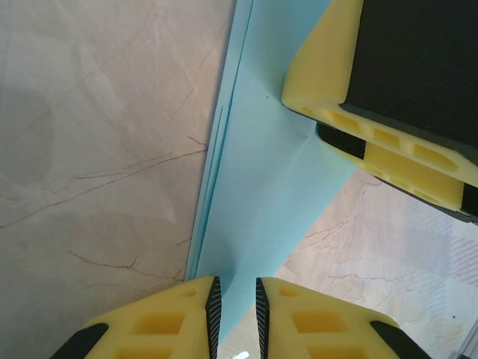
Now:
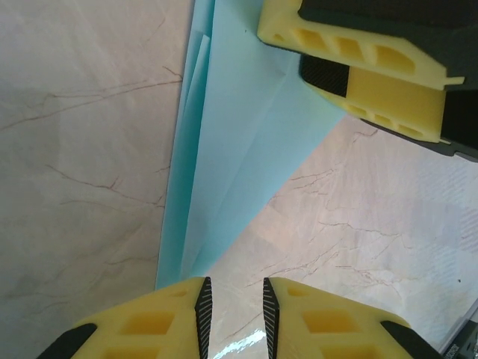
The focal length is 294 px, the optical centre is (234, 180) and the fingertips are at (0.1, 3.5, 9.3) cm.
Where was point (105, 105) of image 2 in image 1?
[130, 182]
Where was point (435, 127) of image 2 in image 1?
[456, 201]
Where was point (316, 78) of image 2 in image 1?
[334, 141]
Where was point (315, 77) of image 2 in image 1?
[334, 140]
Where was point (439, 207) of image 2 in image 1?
[437, 246]
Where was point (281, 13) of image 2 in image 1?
[318, 98]
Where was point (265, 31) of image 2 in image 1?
[292, 102]
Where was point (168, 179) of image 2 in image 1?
[189, 251]
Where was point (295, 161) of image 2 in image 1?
[309, 219]
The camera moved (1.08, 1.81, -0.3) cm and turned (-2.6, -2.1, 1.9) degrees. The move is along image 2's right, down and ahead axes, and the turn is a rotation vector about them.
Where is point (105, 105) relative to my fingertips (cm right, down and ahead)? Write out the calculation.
Match in image 1: (130, 182)
Lens distortion: small
With the camera's turn undone = (130, 182) rotated by (2.6, 2.1, -1.9) degrees = (142, 172)
Shift in y = 172 - 105 = 67 px
Pixels from centre = 172 - 180 = -8 px
Depth = (focal length * move down - pixels from centre * move ahead) / shift = (294 * 1.81 - (-8) * (-0.3)) / 67 = (532.14 - 2.4) / 67 = 529.74 / 67 = 7.9 cm
Right of the camera = (x - centre x) * depth / focal length = (105 - 234) * 7.9 / 294 = -3.5 cm
Down from the camera = (y - centre y) * depth / focal length = (105 - 180) * 7.9 / 294 = -2.0 cm
Offset = (right, down, depth) - fingertips = (-3.5, -2.0, 7.9) - (0.1, 3.5, 9.3) = (-3.6, -5.5, -1.4) cm
Between the fingers? no
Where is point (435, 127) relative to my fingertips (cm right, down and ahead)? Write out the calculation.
Match in image 1: (456, 201)
Lens distortion: small
With the camera's turn undone = (456, 201) rotated by (2.6, 2.1, -1.9) degrees = (473, 180)
Shift in y = 180 - 127 = 53 px
Pixels from centre = 180 - 180 = 0 px
Depth = (focal length * move down - pixels from centre * move ahead) / shift = (294 * 1.81 - 0 * (-0.3)) / 53 = (532.14 - 0) / 53 = 532.14 / 53 = 10.0 cm
Right of the camera = (x - centre x) * depth / focal length = (435 - 234) * 10.0 / 294 = 6.8 cm
Down from the camera = (y - centre y) * depth / focal length = (127 - 180) * 10.0 / 294 = -1.8 cm
Offset = (right, down, depth) - fingertips = (6.8, -1.8, 10.0) - (0.1, 3.5, 9.3) = (6.7, -5.3, 0.7) cm
Between the fingers? no
